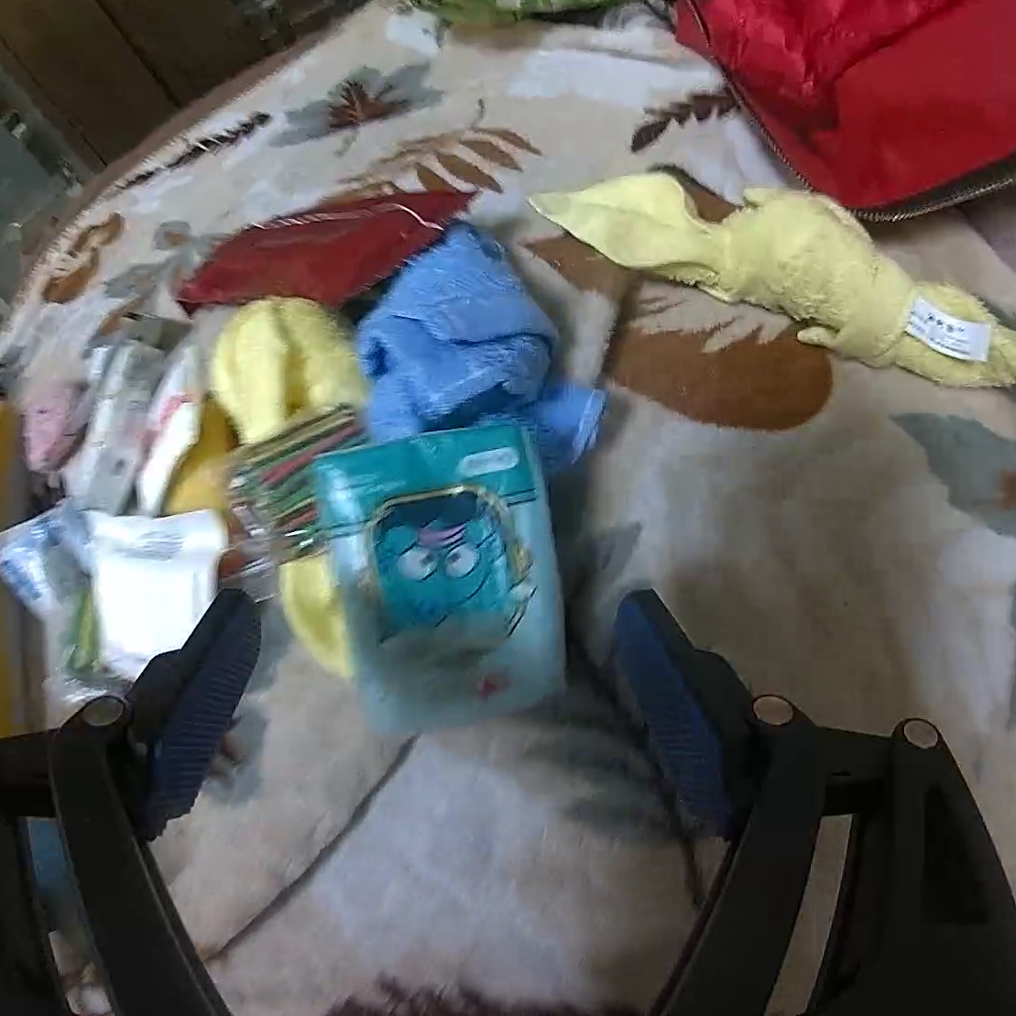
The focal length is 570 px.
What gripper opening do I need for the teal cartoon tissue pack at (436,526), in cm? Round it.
Roughly 5 cm.
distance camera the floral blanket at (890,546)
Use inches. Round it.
It's about 5 in away.
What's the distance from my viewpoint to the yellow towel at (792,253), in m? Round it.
The yellow towel at (792,253) sits about 0.15 m away.
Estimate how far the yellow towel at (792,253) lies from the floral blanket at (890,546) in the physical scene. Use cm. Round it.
About 10 cm apart.
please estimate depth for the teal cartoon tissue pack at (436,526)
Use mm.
I'd estimate 137 mm.
